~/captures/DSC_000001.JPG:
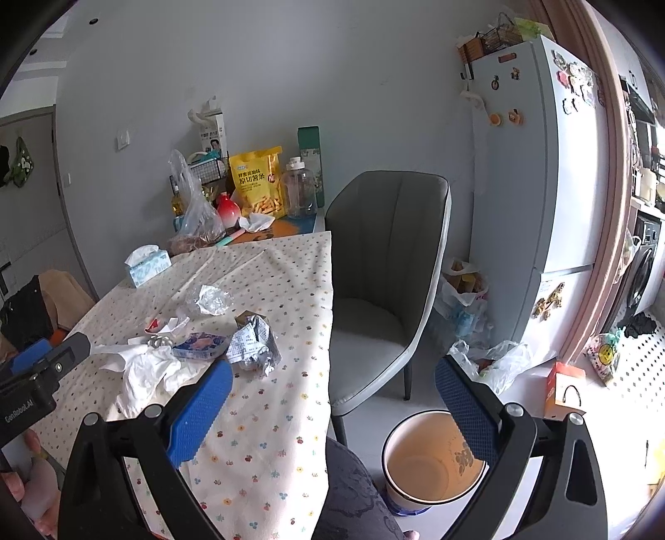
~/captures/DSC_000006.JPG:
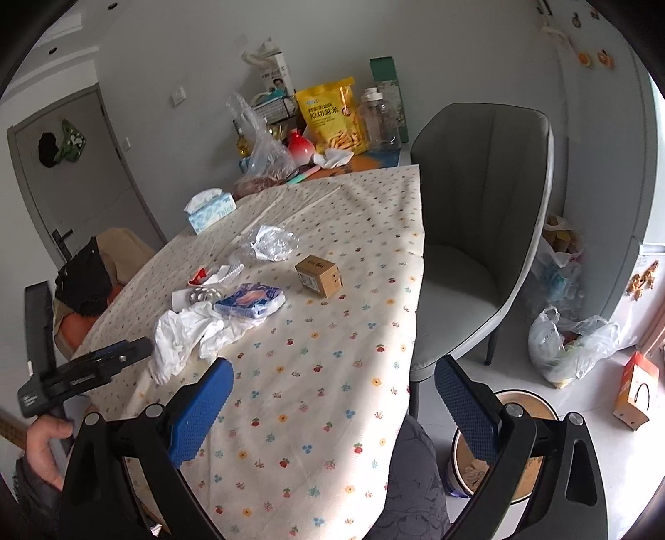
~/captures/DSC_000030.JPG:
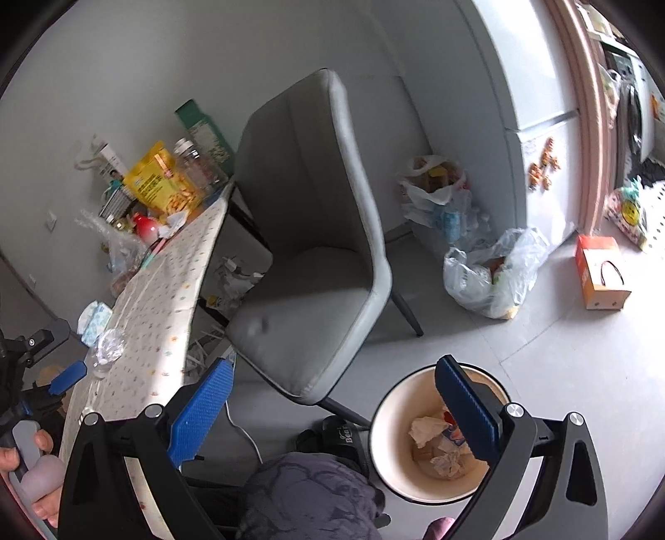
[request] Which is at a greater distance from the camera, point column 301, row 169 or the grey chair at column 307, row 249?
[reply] The grey chair at column 307, row 249.
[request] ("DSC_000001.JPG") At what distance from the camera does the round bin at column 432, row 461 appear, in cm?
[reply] About 58.9 cm.
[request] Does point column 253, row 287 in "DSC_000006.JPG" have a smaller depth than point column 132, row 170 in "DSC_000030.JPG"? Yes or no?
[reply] Yes.
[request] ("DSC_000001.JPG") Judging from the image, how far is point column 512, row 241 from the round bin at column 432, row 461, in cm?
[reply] About 86.4 cm.
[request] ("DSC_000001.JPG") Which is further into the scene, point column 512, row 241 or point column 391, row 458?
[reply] Point column 512, row 241.
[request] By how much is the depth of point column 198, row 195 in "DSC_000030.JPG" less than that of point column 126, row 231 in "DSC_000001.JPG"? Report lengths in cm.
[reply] 40.0 cm.
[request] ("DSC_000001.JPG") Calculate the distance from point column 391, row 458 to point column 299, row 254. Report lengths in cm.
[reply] About 58.7 cm.
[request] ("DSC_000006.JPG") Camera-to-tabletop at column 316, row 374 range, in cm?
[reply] About 21.1 cm.
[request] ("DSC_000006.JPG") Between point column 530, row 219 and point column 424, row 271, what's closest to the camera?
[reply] Point column 530, row 219.
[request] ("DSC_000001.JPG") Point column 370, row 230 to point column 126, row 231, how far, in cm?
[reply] About 143.7 cm.
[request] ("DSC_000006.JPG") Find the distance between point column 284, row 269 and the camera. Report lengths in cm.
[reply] About 35.3 cm.
